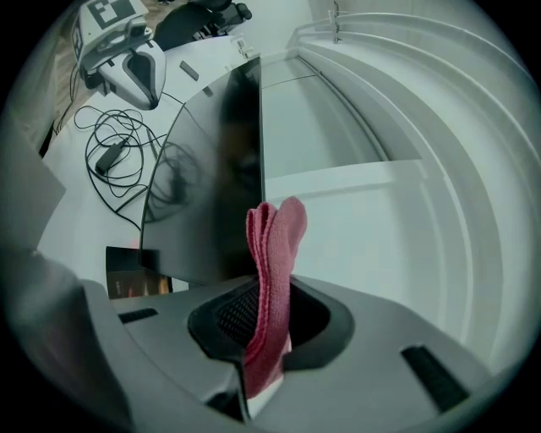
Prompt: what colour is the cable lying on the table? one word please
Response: black

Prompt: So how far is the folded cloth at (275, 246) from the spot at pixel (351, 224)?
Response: 37.7 cm

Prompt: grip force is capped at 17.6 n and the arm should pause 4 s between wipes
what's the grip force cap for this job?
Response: the grip force is capped at 17.6 n.

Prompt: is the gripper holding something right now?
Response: yes, it is

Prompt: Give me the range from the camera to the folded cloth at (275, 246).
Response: 9.9 cm

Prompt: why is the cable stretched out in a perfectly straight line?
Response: it isn't straight, the cable is lying in a loose tangle of loops.

